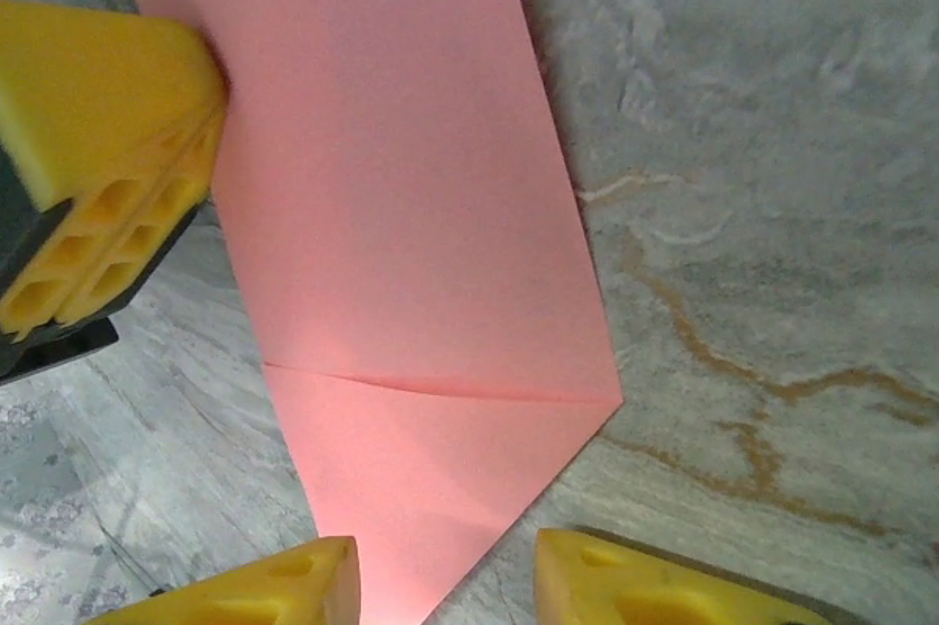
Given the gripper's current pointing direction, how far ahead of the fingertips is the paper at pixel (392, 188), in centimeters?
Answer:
2.3 centimeters
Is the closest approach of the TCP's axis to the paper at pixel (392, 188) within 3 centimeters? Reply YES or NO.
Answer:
NO
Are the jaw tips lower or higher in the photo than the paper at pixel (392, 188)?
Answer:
lower
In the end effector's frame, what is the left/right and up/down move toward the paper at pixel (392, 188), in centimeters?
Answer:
left: 0.8 centimeters, up: 5.2 centimeters
